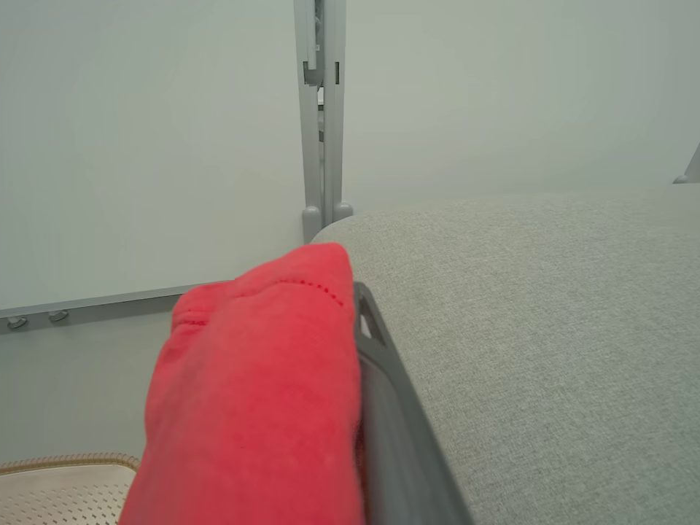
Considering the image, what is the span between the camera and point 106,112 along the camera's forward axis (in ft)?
1.798

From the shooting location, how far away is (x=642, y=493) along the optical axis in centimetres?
18.4

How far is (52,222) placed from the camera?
0.613 m

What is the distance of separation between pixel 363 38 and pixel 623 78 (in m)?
0.571

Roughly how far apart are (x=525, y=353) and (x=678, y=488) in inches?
4.02

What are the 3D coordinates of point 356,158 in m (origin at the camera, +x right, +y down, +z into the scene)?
(0.014, -0.204, 0.706)

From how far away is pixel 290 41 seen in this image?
570 millimetres

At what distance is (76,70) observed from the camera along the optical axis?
1.663 ft

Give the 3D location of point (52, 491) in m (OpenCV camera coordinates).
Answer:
(-0.348, 0.269, 0.382)

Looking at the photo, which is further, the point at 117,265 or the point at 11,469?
the point at 117,265

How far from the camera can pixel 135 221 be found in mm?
654

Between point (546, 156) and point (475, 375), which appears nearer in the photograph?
point (475, 375)

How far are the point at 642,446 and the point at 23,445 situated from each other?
788mm

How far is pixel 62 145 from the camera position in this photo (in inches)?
21.82

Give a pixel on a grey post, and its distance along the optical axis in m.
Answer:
(320, 110), 0.648 m

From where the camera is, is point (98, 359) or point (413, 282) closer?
point (413, 282)

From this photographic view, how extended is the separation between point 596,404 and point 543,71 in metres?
0.701

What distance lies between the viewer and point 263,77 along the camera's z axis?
23.10 inches
